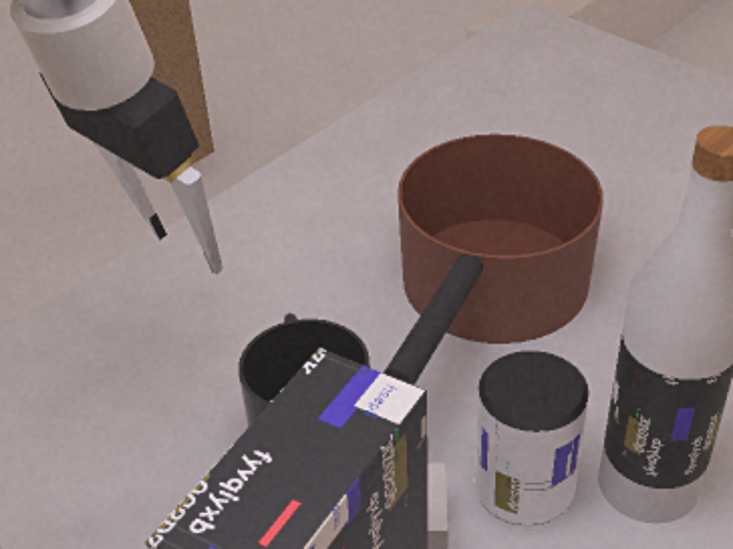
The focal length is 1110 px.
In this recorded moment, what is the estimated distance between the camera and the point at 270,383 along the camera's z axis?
32.91 inches

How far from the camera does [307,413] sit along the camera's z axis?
571 mm

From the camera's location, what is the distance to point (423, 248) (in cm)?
88.7

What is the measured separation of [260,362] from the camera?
2.674 ft

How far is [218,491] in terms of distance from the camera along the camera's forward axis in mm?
535

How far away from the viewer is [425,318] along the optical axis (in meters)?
0.78

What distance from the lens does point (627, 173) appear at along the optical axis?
1091mm

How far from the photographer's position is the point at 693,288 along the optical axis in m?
0.64

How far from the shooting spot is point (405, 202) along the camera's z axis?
0.95 m
